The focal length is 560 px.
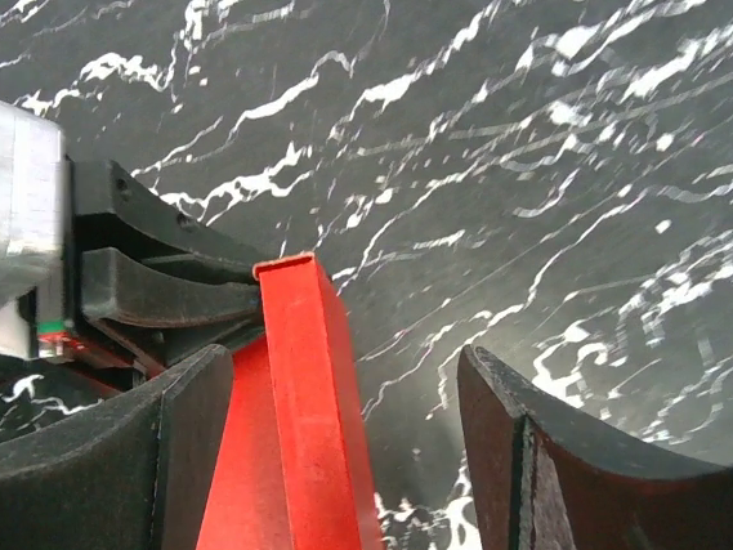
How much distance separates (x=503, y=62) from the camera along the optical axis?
328mm

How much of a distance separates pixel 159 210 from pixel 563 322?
0.643 ft

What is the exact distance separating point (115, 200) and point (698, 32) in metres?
0.321

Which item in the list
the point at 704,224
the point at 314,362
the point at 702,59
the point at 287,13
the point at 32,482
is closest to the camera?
the point at 32,482

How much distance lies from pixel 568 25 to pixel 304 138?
169 millimetres

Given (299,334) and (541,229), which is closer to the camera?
(299,334)

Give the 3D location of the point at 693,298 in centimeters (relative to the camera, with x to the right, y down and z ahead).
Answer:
(16.2, 1.2, 27.4)

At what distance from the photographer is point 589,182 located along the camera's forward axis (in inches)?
11.78

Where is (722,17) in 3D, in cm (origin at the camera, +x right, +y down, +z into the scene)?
(20.2, -14.6, 31.6)

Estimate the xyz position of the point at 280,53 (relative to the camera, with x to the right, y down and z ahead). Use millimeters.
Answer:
(-54, -139, 353)

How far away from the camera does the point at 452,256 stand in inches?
11.74

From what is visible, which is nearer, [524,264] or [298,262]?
[298,262]

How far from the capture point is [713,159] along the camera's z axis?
0.293 m

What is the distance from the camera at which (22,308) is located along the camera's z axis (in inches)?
6.45

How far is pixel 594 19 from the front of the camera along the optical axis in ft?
1.075

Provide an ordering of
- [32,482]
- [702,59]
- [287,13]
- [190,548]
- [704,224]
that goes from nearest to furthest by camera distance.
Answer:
[32,482], [190,548], [704,224], [702,59], [287,13]

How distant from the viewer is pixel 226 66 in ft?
1.169

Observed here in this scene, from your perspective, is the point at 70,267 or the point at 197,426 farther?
the point at 70,267

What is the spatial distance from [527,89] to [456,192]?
0.075 metres

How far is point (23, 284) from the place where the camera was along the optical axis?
0.136 metres

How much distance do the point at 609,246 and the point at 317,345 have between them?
0.168m

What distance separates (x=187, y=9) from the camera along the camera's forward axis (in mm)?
374

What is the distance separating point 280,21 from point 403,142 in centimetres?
12.1
